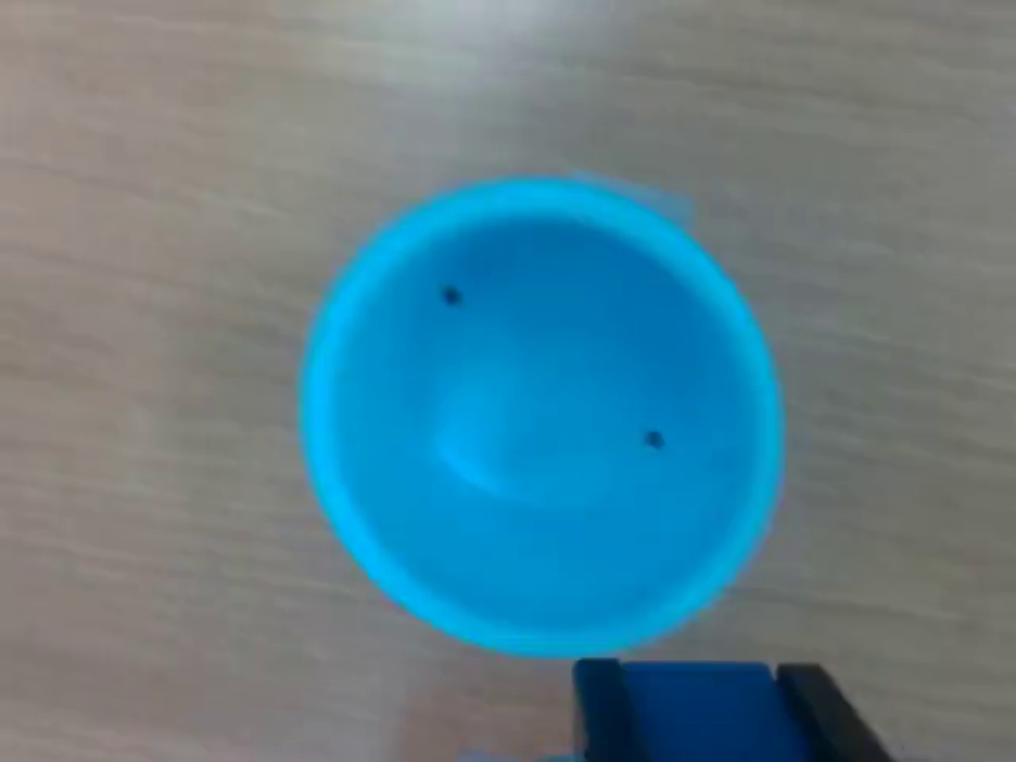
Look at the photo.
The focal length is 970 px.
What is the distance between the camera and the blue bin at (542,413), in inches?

Estimated at 10.7 inches.

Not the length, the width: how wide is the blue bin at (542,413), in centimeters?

Just about 10.0 centimeters.

